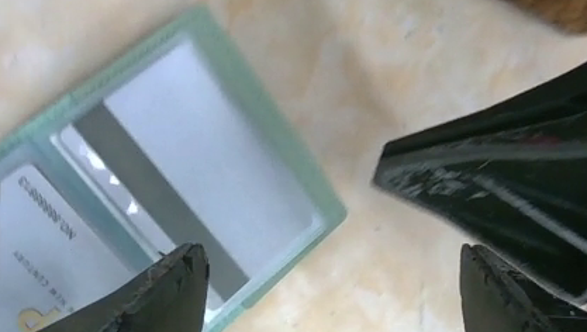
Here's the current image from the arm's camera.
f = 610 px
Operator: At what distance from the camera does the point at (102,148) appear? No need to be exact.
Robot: The point at (102,148) sits about 212 millimetres away.
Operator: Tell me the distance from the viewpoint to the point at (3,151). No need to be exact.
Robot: Roughly 208 millimetres from the viewpoint.
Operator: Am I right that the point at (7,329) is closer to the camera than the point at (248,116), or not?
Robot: Yes
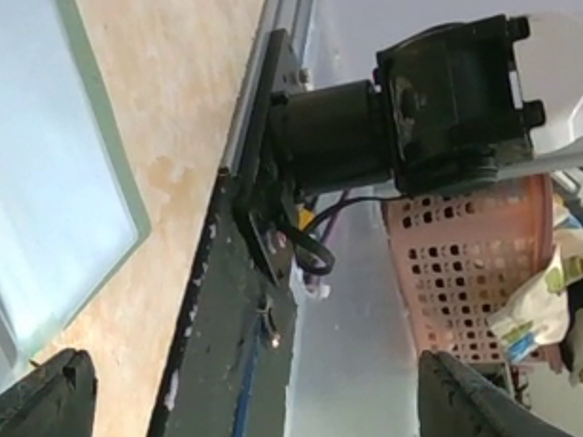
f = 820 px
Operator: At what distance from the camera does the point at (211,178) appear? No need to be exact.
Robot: The point at (211,178) sits about 401 millimetres away.
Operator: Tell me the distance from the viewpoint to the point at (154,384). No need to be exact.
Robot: Roughly 301 millimetres from the viewpoint.
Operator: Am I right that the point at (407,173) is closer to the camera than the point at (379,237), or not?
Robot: Yes
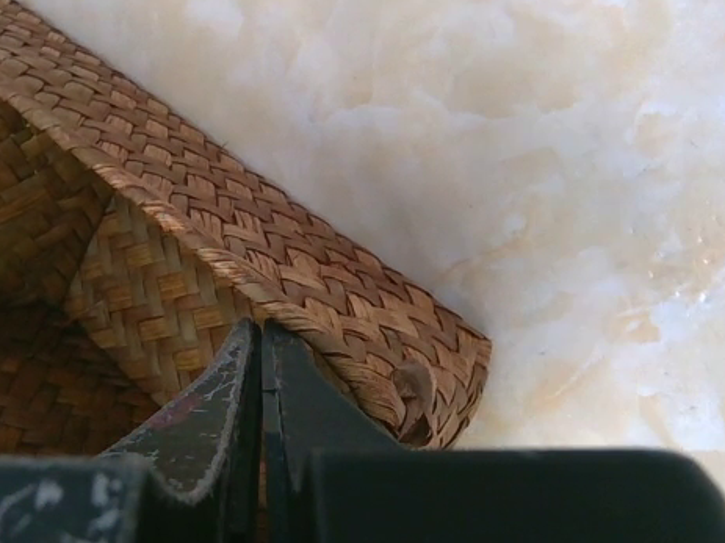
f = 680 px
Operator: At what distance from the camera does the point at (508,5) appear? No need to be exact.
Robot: The point at (508,5) sits about 188 millimetres away.
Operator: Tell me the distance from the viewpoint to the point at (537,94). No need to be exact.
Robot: Roughly 187 millimetres from the viewpoint.
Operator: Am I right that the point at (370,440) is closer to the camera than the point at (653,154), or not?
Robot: Yes
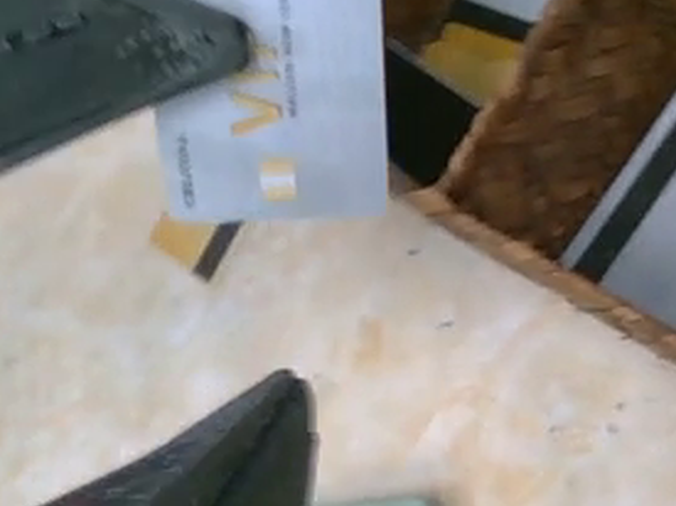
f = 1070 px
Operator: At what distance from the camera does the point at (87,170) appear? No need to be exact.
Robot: The point at (87,170) sits about 542 millimetres away.
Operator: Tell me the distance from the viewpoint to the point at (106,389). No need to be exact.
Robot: Roughly 485 millimetres from the viewpoint.
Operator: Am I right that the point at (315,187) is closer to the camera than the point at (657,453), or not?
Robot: Yes
